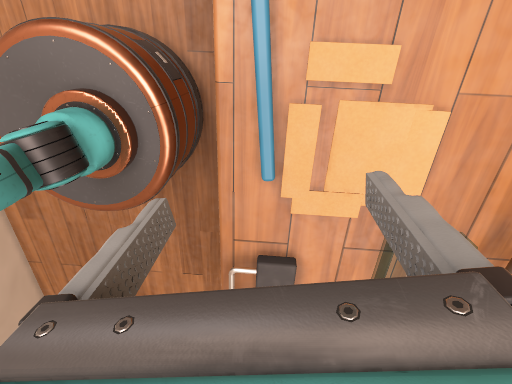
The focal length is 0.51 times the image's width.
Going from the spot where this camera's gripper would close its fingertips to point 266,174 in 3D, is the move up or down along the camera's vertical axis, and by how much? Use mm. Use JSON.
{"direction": "up", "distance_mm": 35}

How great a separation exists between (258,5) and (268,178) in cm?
24.4

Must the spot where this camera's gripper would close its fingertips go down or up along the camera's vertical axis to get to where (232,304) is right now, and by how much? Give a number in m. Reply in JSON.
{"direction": "down", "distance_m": 0.021}

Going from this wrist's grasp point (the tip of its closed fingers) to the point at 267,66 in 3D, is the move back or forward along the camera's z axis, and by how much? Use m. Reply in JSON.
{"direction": "forward", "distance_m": 0.223}

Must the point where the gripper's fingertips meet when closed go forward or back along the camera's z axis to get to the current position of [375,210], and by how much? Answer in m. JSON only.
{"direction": "back", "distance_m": 0.021}

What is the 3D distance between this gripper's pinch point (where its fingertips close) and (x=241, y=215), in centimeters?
36.4

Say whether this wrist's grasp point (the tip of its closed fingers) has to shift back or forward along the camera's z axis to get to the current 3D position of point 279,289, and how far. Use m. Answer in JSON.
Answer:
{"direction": "back", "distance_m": 0.089}

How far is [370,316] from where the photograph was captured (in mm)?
53

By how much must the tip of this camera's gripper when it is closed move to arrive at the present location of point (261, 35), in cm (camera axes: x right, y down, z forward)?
(0.3, -21.4, 20.5)

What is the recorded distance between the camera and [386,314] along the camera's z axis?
0.174ft

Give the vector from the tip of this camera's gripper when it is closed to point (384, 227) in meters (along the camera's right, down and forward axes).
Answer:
(0.053, 0.011, -0.034)

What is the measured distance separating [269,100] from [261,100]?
0.012 metres

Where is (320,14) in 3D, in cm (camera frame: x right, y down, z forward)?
(8.6, -23.7, 35.8)

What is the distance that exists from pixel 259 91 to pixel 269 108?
2.8 centimetres

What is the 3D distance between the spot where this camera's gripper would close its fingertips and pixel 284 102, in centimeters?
29.9

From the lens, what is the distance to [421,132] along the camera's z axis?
41.5 centimetres

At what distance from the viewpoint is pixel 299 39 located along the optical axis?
1.223 feet

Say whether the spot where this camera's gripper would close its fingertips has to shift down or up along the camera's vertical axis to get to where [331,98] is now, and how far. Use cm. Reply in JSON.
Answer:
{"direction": "up", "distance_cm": 14.7}

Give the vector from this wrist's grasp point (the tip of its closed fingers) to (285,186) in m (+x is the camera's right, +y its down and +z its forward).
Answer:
(0.048, -0.015, 0.320)

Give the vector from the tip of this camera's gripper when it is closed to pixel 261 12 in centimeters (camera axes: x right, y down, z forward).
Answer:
(0.3, -23.7, 19.3)
